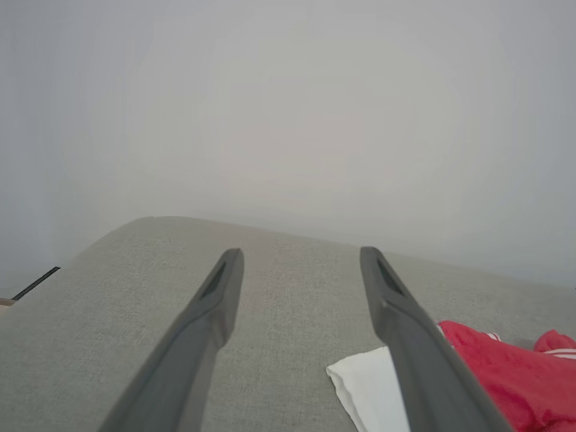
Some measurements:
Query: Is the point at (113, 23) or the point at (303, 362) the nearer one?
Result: the point at (303, 362)
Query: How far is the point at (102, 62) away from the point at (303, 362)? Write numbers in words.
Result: six hundred twelve millimetres
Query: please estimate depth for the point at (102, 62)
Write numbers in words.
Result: five hundred forty-four millimetres
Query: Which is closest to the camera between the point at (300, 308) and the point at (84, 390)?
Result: the point at (84, 390)
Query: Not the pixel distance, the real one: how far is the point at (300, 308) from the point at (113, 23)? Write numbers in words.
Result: five hundred seventy millimetres
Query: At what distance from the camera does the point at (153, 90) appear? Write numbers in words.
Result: five hundred fifty-six millimetres
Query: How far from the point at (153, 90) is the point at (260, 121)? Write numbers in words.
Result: two hundred seven millimetres
